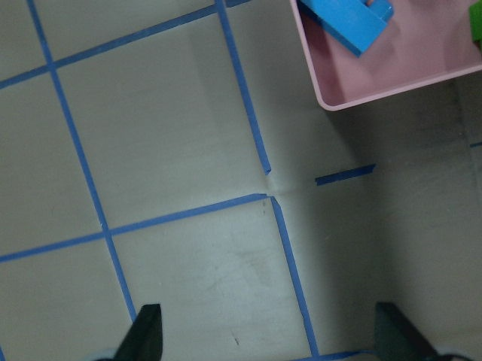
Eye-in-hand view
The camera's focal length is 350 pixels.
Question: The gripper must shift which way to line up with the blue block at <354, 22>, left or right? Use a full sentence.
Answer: Relative to the gripper, the blue block at <354, 22> is on the right.

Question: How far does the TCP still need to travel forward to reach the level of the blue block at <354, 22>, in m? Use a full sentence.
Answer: Along where the gripper points, the separation between its tips and the blue block at <354, 22> is 0.238 m.

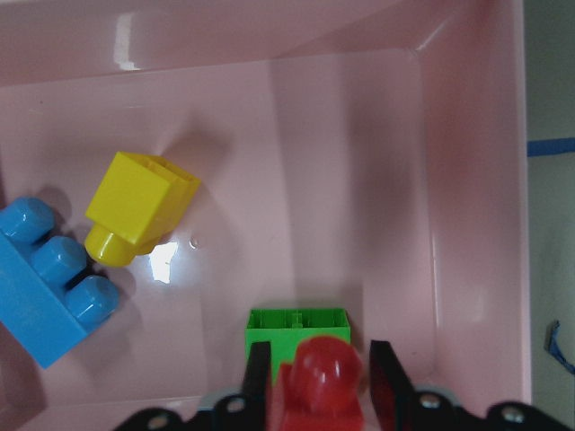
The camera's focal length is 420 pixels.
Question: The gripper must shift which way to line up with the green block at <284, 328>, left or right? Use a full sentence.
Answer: Relative to the gripper, the green block at <284, 328> is on the left.

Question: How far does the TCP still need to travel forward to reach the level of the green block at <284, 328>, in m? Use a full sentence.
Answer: Along where the gripper points, the separation between its tips and the green block at <284, 328> is 0.099 m.

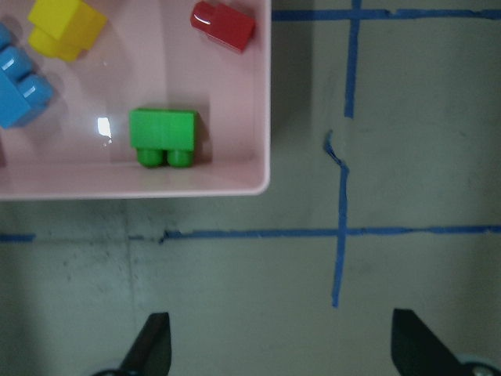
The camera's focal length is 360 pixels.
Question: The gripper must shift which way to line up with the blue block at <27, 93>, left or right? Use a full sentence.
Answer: Relative to the gripper, the blue block at <27, 93> is on the left.

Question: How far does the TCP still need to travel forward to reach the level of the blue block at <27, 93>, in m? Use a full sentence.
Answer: Along where the gripper points, the separation between its tips and the blue block at <27, 93> is 0.205 m.

